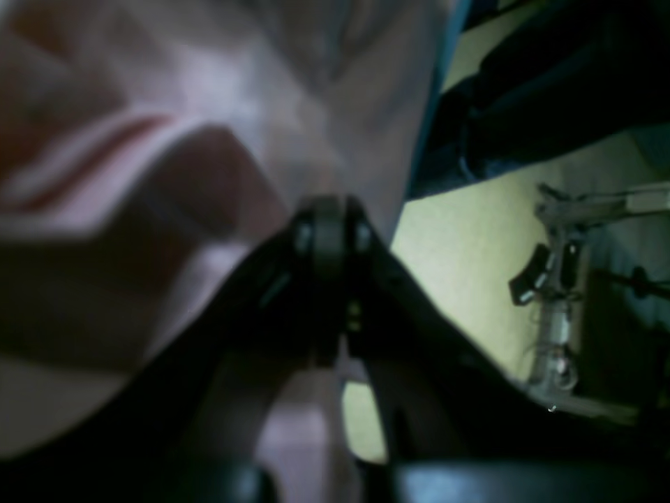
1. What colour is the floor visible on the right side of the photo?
The floor is a pale yellowish beige.
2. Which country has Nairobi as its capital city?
Nairobi is the capital city of Kenya.
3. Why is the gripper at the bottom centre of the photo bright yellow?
It is black, not bright yellow.
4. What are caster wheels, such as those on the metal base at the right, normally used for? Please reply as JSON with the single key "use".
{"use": "allowing furniture or equipment to be rolled across a floor"}
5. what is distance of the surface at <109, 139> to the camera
9.7 cm.
